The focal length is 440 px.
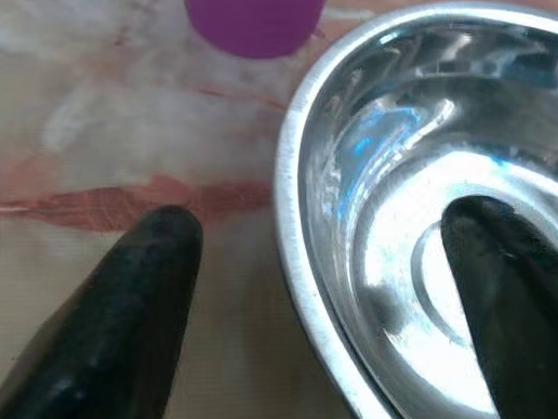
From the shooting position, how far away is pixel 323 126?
0.112 metres

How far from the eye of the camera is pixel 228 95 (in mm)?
165

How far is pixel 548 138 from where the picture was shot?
0.478 ft

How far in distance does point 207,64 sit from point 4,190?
3.29 inches

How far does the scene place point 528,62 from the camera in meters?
0.134

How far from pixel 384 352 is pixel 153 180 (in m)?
0.088

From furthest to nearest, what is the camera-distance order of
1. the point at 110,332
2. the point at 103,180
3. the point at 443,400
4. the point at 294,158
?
the point at 103,180 > the point at 443,400 > the point at 294,158 > the point at 110,332

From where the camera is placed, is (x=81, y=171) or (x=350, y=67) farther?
(x=81, y=171)

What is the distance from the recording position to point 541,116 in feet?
0.469

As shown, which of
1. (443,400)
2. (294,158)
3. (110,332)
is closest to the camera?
(110,332)

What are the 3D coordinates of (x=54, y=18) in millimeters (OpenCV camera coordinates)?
(-89, -76, 175)

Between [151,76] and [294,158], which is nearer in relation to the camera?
[294,158]

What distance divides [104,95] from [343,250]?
0.101 metres

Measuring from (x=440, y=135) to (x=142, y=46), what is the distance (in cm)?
11.9

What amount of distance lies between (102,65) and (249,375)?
124 mm

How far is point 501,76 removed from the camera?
138mm

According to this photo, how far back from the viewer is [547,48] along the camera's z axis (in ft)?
0.425

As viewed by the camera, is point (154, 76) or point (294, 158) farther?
point (154, 76)

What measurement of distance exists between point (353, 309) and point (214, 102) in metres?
0.090

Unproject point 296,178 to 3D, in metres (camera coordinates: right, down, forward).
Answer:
(0.004, -0.007, 0.092)

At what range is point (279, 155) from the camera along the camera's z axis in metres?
0.094

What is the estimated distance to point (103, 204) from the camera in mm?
137

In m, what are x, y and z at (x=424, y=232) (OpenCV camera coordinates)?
(0.047, 0.007, 0.140)
